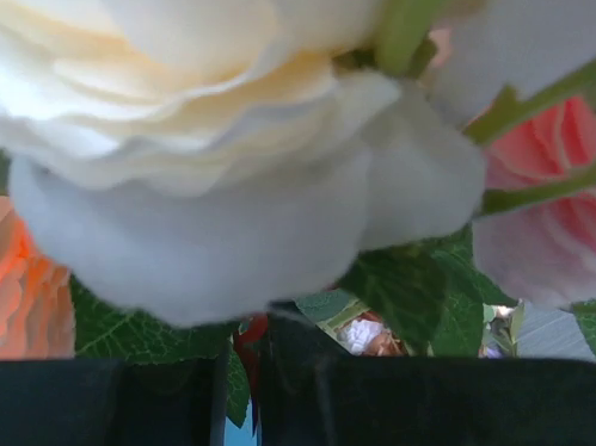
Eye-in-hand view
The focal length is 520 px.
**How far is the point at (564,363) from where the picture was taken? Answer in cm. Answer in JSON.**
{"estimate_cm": 3.6}

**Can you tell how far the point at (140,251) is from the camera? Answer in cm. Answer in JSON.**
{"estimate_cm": 6.0}

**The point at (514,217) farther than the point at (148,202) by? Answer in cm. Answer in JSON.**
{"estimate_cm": 3.1}

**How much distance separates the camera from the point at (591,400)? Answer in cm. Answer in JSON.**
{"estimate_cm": 3.5}

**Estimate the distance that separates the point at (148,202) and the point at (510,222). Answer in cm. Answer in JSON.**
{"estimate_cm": 6.3}

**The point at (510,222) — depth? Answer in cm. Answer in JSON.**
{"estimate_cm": 9.2}

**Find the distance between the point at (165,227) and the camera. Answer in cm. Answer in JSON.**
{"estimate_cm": 6.0}

